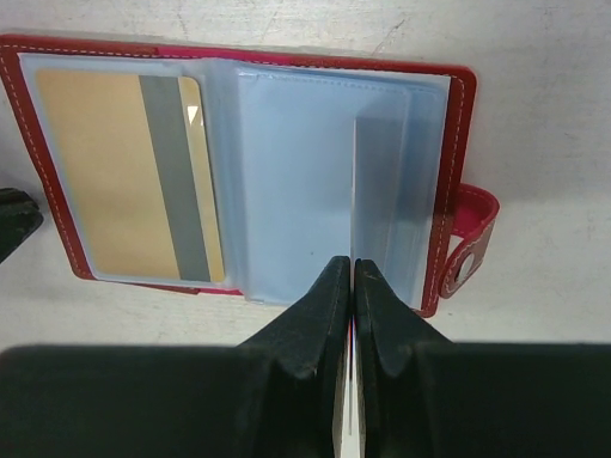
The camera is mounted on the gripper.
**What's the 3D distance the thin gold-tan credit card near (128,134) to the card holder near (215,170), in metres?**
Around 0.03 m

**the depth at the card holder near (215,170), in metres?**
Around 0.17 m

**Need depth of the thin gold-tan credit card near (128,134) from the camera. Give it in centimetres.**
Around 16 cm

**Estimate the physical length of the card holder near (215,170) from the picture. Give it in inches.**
Around 6 in

